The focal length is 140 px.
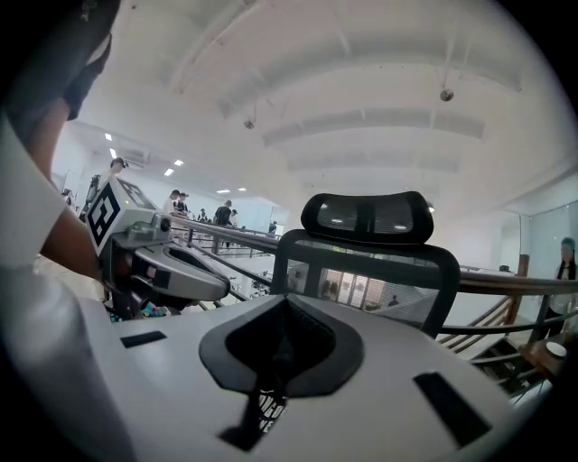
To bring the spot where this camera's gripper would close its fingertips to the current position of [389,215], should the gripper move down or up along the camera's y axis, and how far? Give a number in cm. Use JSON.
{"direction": "up", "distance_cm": 9.0}

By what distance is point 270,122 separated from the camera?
2776 mm

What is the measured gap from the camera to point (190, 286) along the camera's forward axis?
0.11 metres

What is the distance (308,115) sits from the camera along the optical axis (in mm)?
2447

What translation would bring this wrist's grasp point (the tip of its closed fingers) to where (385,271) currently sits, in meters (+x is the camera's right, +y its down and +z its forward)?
(0.250, 0.055, 0.193)

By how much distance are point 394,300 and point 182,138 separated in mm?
5193

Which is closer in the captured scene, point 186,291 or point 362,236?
point 186,291

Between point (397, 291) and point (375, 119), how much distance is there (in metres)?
3.34

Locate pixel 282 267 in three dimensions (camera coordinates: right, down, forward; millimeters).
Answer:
(-27, 130, 447)

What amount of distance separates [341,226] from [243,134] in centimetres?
394.4

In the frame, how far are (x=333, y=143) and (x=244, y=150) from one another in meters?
2.62

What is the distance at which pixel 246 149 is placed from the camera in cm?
368.2

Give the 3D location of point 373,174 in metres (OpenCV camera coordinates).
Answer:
(2.601, -1.707, 3.710)

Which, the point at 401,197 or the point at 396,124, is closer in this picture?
the point at 401,197

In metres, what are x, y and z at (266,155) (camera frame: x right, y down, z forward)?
(-0.743, -2.342, 3.998)

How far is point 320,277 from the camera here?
38.9 cm

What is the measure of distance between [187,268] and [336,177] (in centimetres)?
505.0

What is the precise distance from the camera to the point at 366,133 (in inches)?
98.61

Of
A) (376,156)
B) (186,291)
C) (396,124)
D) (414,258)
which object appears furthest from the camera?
(376,156)

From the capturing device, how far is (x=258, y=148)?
368.0 centimetres

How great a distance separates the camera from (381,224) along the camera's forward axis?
326mm

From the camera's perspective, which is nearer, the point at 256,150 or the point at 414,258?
the point at 414,258

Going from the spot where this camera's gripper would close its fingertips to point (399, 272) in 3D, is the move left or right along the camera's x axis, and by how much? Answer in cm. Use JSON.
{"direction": "right", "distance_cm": 28.1}

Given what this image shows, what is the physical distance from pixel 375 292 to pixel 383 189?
5.11 metres

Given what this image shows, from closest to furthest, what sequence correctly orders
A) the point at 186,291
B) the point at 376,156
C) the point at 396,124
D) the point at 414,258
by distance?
the point at 186,291 → the point at 414,258 → the point at 396,124 → the point at 376,156

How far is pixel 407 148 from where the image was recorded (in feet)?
7.65

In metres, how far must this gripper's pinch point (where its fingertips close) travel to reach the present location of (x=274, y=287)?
0.36
